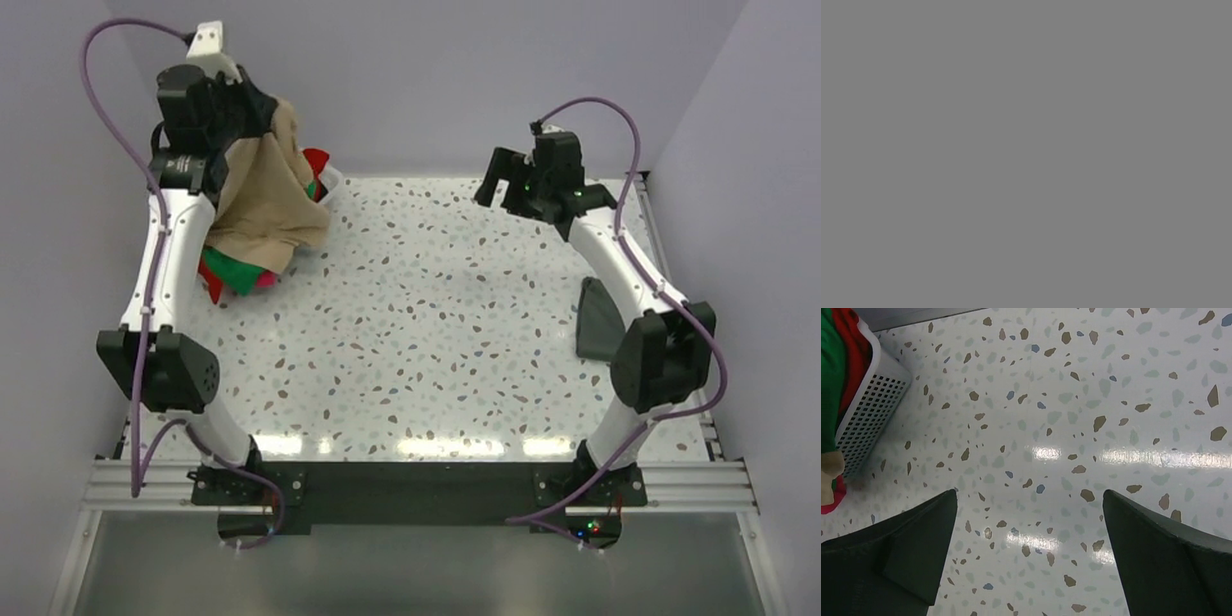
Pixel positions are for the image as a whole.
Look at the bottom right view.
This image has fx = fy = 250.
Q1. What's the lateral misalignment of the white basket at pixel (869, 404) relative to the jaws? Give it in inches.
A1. left 11.0 inches

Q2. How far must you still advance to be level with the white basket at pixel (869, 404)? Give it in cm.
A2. 27.6 centimeters

